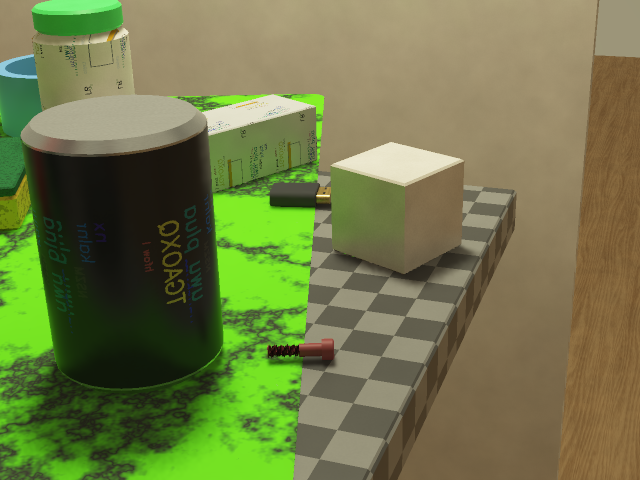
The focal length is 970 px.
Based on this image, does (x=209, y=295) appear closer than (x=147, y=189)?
No

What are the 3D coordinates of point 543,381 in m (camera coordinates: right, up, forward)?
(0.247, -0.156, 1.065)

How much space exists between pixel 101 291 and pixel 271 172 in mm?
281

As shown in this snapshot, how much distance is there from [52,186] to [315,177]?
0.293m

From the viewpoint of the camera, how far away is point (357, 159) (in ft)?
1.697

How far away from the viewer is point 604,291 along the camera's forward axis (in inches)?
94.90

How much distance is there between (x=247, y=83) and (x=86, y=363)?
692 mm

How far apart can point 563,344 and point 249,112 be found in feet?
1.763

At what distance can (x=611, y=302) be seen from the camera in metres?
2.355

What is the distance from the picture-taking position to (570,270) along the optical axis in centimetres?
100.4

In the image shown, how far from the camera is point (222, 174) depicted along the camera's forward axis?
620 millimetres

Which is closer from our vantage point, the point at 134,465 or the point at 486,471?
the point at 134,465

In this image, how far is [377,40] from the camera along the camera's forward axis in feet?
3.220

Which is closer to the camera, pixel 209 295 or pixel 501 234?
pixel 209 295

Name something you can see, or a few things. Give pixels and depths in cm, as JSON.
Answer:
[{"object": "cube", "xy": [397, 206], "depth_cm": 48.8}, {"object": "bolt", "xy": [304, 350], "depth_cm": 41.9}]

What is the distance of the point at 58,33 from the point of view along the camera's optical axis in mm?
592

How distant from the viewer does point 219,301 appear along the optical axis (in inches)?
16.53

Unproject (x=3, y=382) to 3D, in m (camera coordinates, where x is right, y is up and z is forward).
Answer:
(-0.135, -0.061, 0.413)
